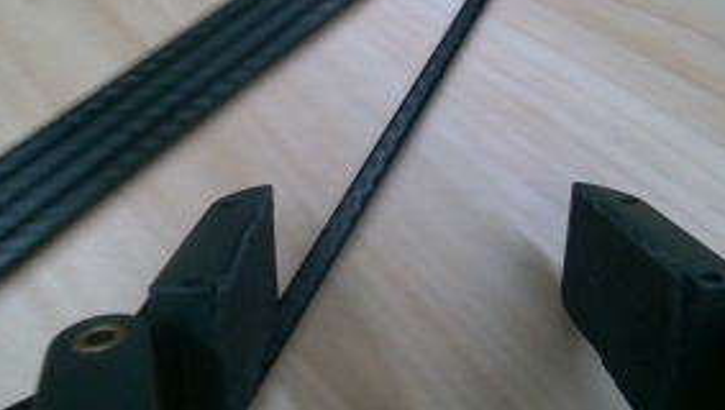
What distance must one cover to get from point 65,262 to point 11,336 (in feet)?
0.055

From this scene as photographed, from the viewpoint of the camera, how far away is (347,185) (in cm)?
11.9

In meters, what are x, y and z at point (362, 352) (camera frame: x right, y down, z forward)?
(0.000, 0.028, 0.106)

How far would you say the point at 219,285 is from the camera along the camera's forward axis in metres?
0.065

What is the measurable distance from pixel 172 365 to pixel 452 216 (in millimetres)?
66

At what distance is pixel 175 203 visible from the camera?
4.68 inches

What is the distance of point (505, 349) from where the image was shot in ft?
0.343

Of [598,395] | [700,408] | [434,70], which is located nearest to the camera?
[700,408]

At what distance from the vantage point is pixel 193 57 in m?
0.130

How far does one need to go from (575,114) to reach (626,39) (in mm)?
25

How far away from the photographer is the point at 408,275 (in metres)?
0.111

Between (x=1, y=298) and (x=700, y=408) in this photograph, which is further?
(x=1, y=298)

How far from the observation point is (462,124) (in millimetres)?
123

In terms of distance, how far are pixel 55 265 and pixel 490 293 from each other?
0.088 metres

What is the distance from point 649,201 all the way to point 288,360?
3.14 inches

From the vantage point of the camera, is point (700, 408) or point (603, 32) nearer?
point (700, 408)

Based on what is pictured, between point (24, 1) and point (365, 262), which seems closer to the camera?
point (365, 262)

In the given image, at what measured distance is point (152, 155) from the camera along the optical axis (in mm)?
122

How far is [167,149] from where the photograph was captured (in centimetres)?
12.4

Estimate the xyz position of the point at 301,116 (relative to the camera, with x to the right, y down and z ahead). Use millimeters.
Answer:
(-14, -20, 125)

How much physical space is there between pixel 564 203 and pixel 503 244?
1.6 centimetres

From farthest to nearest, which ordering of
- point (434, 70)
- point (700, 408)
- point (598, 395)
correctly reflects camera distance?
1. point (434, 70)
2. point (598, 395)
3. point (700, 408)

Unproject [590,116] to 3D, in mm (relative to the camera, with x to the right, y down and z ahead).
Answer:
(51, -20, 122)
